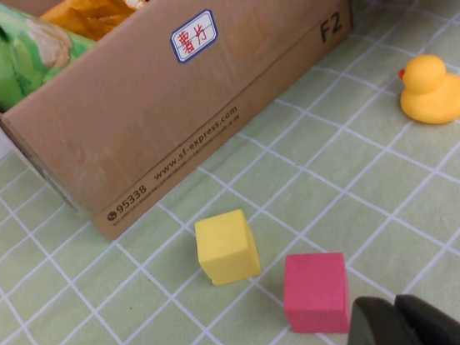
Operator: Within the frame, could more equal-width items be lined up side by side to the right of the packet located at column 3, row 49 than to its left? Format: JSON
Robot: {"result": "yes"}
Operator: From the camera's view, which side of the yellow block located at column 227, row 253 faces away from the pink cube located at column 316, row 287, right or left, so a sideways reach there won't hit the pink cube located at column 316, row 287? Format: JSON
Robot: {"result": "left"}
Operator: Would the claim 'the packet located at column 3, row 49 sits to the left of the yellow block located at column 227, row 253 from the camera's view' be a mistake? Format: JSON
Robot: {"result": "no"}
